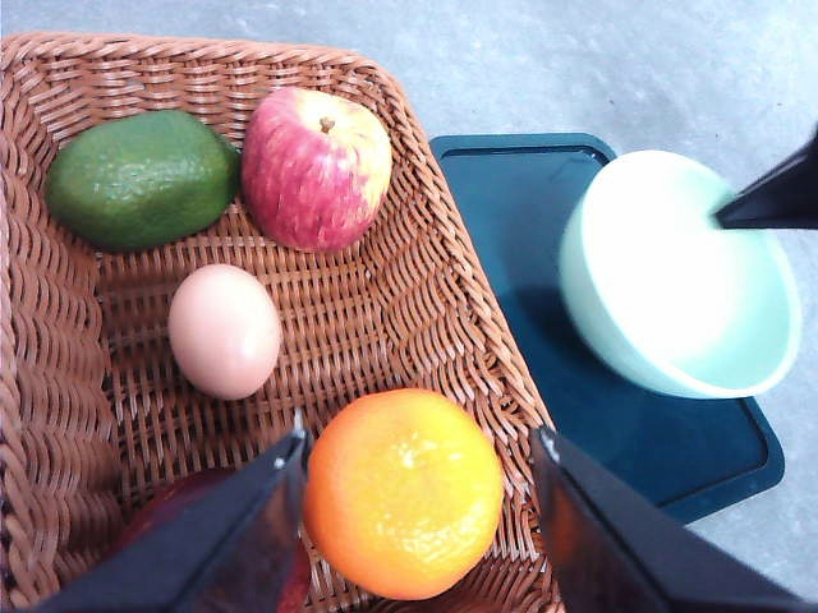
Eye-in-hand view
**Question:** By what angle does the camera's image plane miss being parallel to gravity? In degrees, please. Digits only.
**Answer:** 56

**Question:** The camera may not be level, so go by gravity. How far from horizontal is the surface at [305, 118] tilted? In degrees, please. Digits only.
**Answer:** 12

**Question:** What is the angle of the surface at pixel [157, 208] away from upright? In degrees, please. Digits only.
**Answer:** 20

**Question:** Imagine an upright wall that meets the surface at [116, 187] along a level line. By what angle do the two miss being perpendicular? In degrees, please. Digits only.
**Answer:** 37

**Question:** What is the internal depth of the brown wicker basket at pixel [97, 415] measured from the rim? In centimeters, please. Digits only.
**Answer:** 5.4

